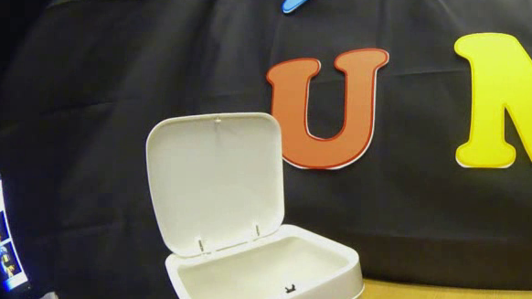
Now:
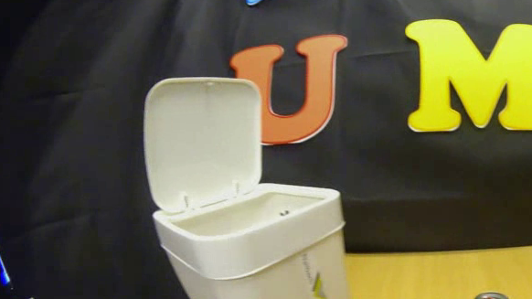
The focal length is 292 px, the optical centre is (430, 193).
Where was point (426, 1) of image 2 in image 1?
[478, 10]
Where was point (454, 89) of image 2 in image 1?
[510, 118]
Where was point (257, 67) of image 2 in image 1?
[293, 83]
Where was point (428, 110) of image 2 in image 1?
[479, 142]
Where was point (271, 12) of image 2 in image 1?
[308, 21]
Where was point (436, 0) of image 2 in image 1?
[490, 9]
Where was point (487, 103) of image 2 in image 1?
out of view
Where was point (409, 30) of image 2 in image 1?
[458, 45]
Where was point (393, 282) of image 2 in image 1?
out of view
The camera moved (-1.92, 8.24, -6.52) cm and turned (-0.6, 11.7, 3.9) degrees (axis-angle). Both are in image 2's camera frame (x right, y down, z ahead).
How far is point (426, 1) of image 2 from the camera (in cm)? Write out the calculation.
Match in image 1: (478, 10)
Lens distortion: too large to triangulate
Estimated depth ~ 55.3 cm
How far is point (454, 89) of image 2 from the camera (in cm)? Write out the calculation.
Match in image 1: (510, 118)
Lens distortion: too large to triangulate
Estimated depth ~ 59.7 cm
